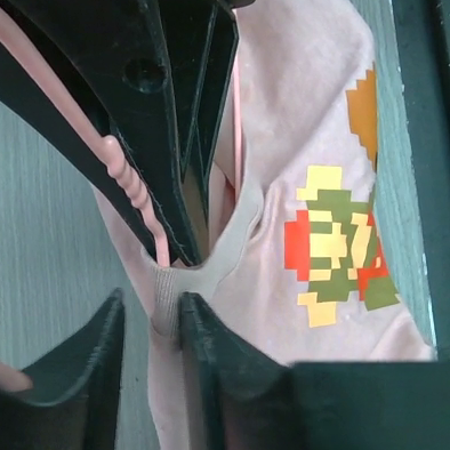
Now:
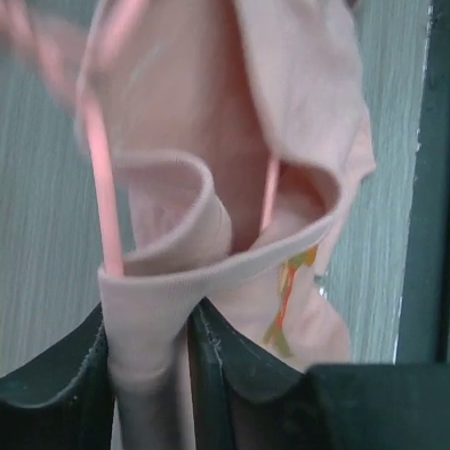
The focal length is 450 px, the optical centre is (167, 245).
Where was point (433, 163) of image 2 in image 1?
[423, 101]
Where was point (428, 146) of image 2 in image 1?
[414, 84]
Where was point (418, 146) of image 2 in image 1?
[403, 87]
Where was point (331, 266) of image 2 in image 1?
hidden
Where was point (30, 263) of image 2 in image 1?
[2, 302]
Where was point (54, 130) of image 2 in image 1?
[3, 152]
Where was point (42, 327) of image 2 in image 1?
hidden
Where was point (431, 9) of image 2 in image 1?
out of view
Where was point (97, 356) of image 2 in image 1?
on the gripper
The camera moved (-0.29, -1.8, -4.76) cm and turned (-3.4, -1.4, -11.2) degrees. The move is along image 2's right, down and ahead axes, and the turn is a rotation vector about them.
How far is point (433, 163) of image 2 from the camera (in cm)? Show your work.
Match in image 1: (423, 101)
Lens distortion: small
Without the rotation = (423, 101) rotated by (3.4, 1.4, 11.2) degrees = (469, 125)
Shift in y = 125 − 163 = -38 px
Pixels from centre = 125 − 245 = -120 px
Depth = (focal length × move down − pixels from centre × move ahead) ÷ shift = (450 × (-1.8) − (-120) × (-4.76)) ÷ (-38) = (-810 − 571.2) ÷ (-38) = -1381.2 ÷ (-38) = 36.3 cm
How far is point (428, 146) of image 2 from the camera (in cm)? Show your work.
Match in image 1: (414, 84)
Lens distortion: small
Without the rotation = (414, 84) rotated by (3.4, 1.4, 11.2) degrees = (464, 105)
Shift in y = 105 − 146 = -41 px
Pixels from centre = 105 − 245 = -140 px
Depth = (focal length × move down − pixels from centre × move ahead) ÷ shift = (450 × (-1.8) − (-140) × (-4.76)) ÷ (-41) = (-810 − 666.4) ÷ (-41) = -1476.4 ÷ (-41) = 36.0 cm
